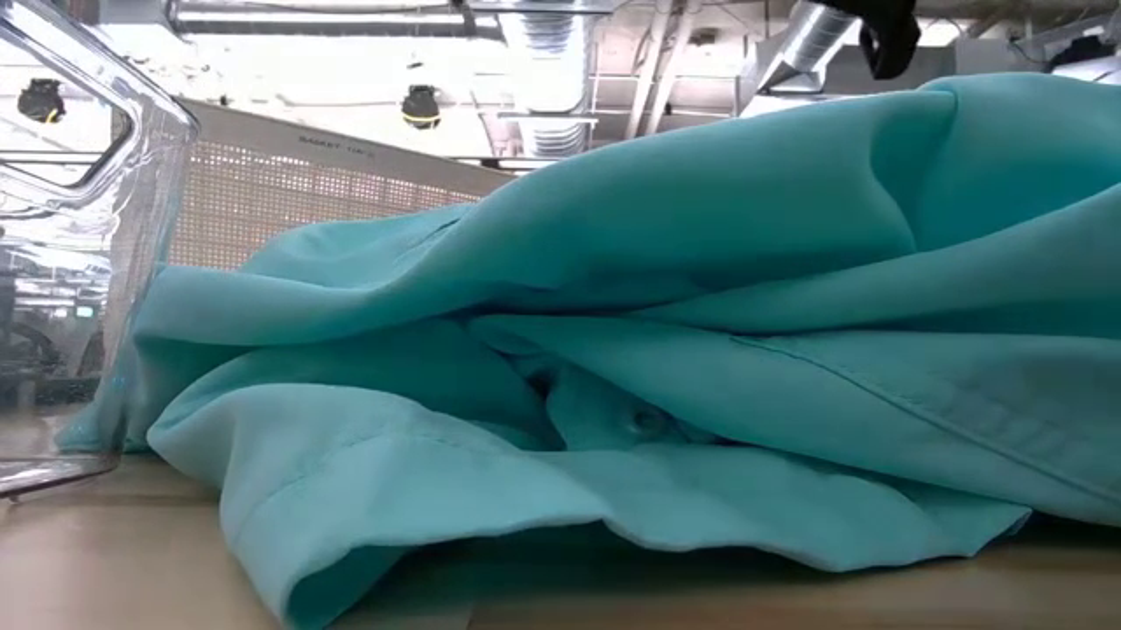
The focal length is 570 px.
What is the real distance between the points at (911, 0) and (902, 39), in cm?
3.0
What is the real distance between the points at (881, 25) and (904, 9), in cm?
3.4
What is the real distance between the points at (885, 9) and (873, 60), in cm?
6.1
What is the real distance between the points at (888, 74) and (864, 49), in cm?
3.8
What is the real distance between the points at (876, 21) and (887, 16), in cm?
0.7
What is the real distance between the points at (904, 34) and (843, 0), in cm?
5.8
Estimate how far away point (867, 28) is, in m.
0.487
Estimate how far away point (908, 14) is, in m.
0.445
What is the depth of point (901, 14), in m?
0.445
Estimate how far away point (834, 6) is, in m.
0.429
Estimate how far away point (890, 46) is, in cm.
44.1
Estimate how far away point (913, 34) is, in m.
0.436
